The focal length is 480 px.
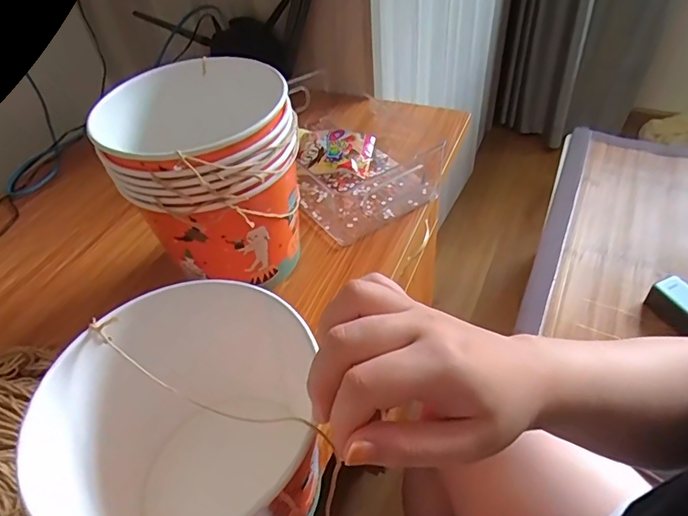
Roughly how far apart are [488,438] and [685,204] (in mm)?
1051

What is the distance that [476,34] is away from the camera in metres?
1.11

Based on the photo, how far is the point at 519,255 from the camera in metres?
1.52

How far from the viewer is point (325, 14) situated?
2.220ft

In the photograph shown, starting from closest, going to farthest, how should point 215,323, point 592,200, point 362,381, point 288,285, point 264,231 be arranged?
1. point 362,381
2. point 215,323
3. point 264,231
4. point 288,285
5. point 592,200

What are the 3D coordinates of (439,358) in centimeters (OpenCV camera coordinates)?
(4.3, 4.5, 21.7)

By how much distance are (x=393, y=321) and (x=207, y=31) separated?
0.67 metres

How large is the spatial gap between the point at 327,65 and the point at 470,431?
2.070 ft

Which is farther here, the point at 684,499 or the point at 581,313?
the point at 581,313

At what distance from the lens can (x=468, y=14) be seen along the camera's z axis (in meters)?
1.03

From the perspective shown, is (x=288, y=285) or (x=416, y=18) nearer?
(x=288, y=285)

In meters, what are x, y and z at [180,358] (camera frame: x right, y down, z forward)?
(-0.113, 0.069, 0.331)

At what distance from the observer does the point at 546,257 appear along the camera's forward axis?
3.281ft

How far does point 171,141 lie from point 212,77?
0.317 feet

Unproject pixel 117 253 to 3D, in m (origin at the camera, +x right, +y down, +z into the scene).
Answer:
(-0.257, -0.005, 0.547)

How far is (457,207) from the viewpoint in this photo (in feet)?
5.12

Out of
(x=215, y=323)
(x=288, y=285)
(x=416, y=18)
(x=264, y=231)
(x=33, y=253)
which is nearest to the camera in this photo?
(x=215, y=323)

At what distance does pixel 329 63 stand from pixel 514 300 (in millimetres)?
1067

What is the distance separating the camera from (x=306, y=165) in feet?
2.03

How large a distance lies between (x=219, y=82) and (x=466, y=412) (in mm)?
388

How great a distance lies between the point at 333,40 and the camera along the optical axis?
699 millimetres

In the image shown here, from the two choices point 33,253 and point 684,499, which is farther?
point 33,253

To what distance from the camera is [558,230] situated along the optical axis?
1.01 m
